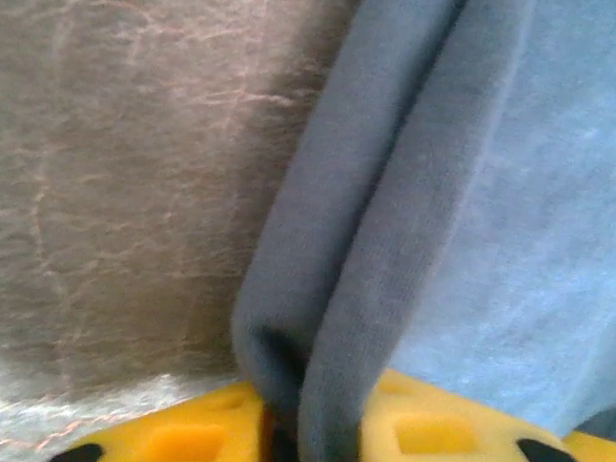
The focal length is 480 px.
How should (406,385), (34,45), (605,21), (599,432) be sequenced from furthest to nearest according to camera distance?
(599,432)
(605,21)
(406,385)
(34,45)

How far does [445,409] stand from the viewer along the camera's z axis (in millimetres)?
73

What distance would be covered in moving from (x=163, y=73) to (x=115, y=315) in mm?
43

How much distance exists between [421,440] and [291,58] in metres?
0.063

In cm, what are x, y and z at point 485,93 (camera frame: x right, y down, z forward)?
(2.8, -2.2, 7.5)

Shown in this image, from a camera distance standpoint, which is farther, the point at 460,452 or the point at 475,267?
the point at 475,267

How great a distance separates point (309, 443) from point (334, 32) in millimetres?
66

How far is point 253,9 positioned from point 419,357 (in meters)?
0.093

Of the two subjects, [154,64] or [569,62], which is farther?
[569,62]

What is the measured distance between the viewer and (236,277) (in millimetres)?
92

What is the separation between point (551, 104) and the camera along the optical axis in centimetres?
10.9

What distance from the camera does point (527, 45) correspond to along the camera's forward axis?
0.098 meters

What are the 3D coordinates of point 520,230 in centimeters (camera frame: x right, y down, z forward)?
(5.6, 0.0, 12.5)

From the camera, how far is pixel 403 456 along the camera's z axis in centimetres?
6.2

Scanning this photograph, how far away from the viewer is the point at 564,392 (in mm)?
178

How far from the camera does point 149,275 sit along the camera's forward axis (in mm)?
83

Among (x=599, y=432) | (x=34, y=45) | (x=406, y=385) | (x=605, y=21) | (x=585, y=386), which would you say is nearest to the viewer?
(x=34, y=45)

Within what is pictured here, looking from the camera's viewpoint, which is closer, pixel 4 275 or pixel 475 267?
pixel 4 275

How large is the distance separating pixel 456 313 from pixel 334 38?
0.079 m

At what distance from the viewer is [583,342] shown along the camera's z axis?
0.169 m

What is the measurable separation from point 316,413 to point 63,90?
0.059m

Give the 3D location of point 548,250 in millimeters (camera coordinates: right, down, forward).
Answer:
(68, 6, 135)

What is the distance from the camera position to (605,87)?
4.53 inches
